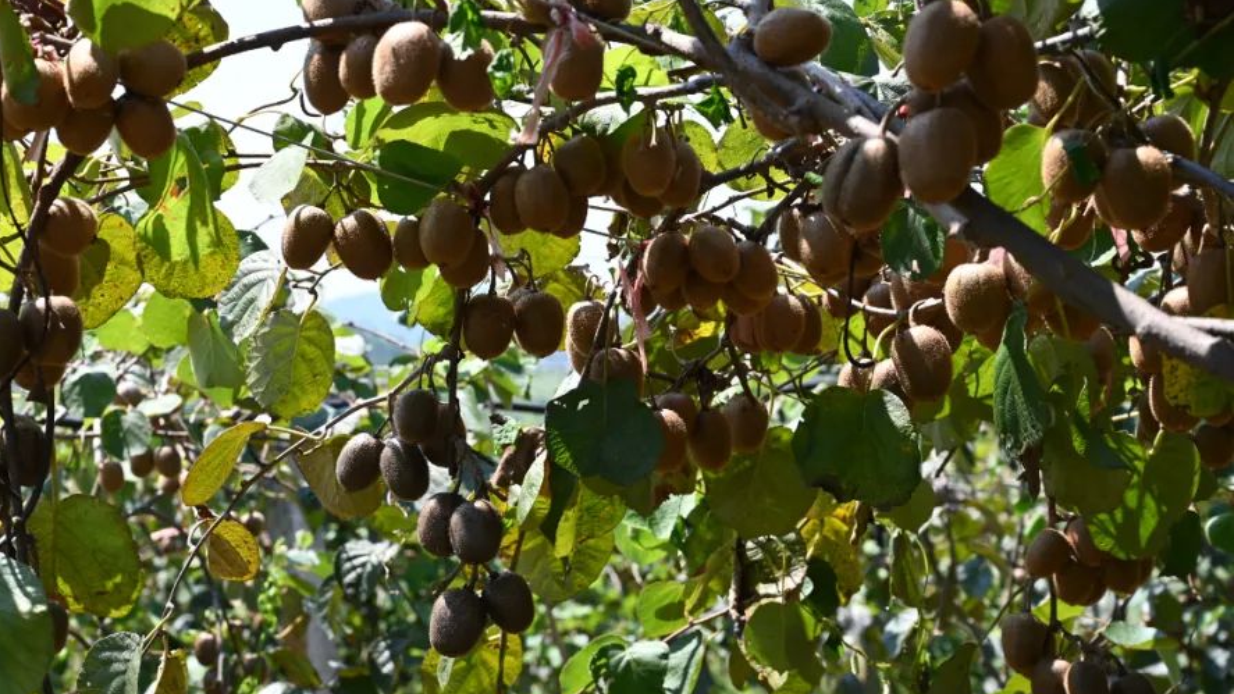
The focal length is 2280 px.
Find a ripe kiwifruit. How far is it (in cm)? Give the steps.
Position in the image: (936, 155)
Edge pixels: (928, 202), (946, 106)
Size in the image = sqrt((946 - 928)**2 + (202 - 106)**2) = 98 px
Actual size ~ 6.1 cm
Depth = focal length * actual size / size in the image = 2280 * 6.1 / 98 = 141.9 cm
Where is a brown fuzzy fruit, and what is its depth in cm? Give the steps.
Position in the image: (939, 45)
Edge pixels: (920, 88), (959, 2)
Size in the image = sqrt((959 - 920)**2 + (88 - 2)**2) = 94 px
Actual size ~ 6.0 cm
Depth = focal length * actual size / size in the image = 2280 * 6.0 / 94 = 145.5 cm
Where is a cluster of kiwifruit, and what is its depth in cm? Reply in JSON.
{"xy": [95, 102], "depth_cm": 161.8}
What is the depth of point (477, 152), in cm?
190.2
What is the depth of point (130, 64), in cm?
164.5
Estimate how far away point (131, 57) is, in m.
1.643
